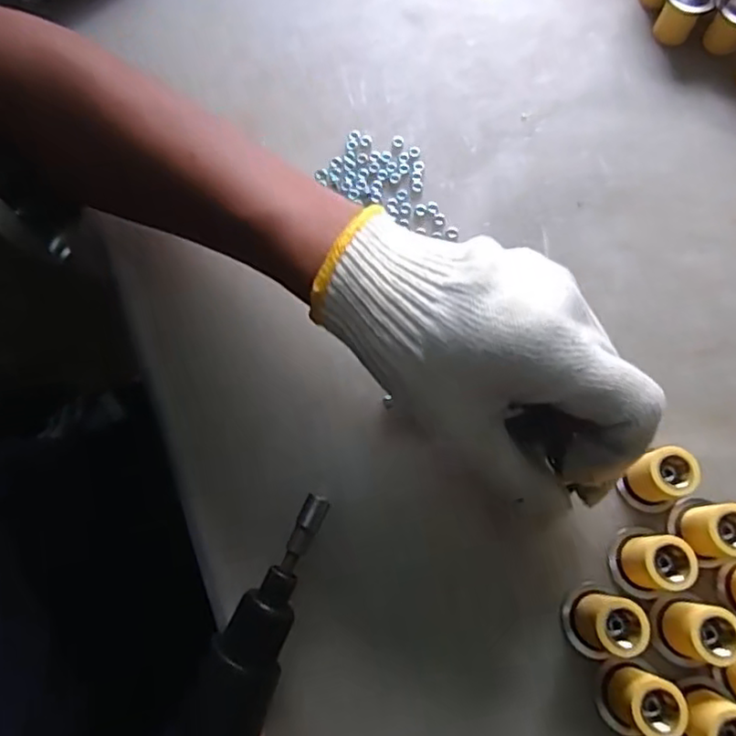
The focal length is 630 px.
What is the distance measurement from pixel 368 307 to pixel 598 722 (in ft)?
0.681

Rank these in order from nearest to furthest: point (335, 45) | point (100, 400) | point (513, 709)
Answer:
point (513, 709) → point (335, 45) → point (100, 400)

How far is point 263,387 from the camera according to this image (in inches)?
12.77

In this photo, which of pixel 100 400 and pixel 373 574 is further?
pixel 100 400

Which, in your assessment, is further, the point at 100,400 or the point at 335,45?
the point at 100,400

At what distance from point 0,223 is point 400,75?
37.8cm

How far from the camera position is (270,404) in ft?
1.046

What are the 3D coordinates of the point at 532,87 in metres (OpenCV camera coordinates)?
(0.103, -0.177, 0.381)

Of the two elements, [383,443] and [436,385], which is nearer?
[436,385]

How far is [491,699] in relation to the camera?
29.1 centimetres

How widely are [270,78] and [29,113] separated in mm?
151

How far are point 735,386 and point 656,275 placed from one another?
0.229ft

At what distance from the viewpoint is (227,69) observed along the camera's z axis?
0.382m

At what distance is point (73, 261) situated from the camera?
0.573 m

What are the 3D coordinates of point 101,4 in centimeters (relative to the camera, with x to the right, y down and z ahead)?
(-18.2, -25.1, 41.1)

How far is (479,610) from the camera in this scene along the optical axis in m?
0.298

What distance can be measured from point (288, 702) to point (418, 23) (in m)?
0.393

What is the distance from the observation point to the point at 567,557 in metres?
0.301

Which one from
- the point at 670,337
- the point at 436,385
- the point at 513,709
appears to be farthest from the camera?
the point at 670,337

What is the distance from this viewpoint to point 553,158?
0.366 m

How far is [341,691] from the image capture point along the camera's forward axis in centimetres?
29.1

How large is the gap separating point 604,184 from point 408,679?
0.282 meters

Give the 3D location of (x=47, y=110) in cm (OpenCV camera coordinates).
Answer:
(-14.6, -11.8, 27.6)
